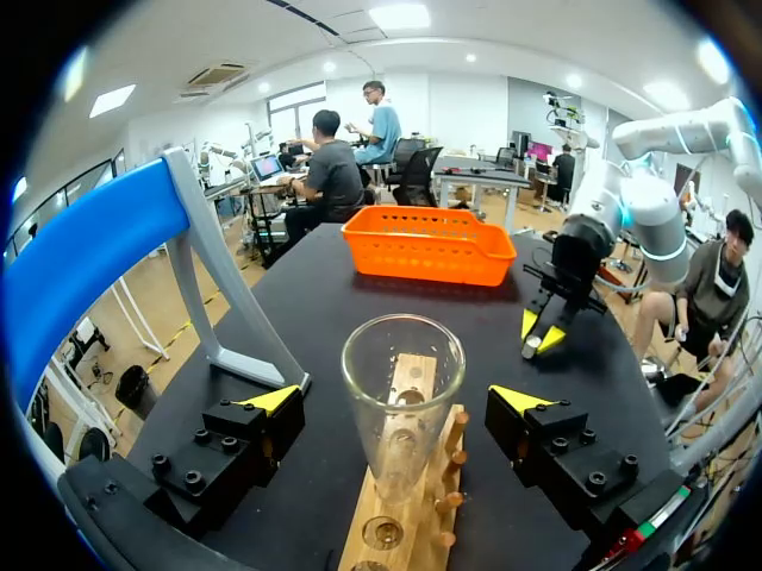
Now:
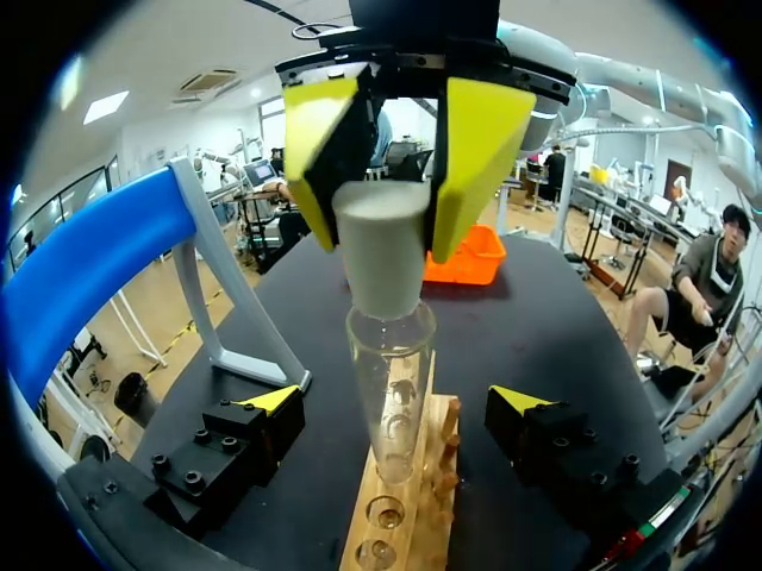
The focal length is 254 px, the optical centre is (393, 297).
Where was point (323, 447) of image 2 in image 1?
[320, 455]
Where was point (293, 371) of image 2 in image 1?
[291, 374]
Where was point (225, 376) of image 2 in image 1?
[223, 376]
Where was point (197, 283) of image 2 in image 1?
[193, 280]
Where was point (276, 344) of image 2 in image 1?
[274, 345]
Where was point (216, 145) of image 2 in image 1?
[223, 139]
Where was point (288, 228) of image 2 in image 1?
[294, 224]
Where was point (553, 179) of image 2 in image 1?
[561, 179]
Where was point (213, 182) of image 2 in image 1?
[220, 176]
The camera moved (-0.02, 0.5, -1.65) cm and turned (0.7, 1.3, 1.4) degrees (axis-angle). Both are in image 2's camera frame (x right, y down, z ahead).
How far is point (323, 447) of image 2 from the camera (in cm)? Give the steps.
Match in image 1: (320, 455)
Lens distortion: too large to triangulate
Depth by eye ≈ 21.4 cm
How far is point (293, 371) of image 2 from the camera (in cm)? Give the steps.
Match in image 1: (291, 374)
Lens distortion: too large to triangulate
Depth by eye ≈ 25.9 cm
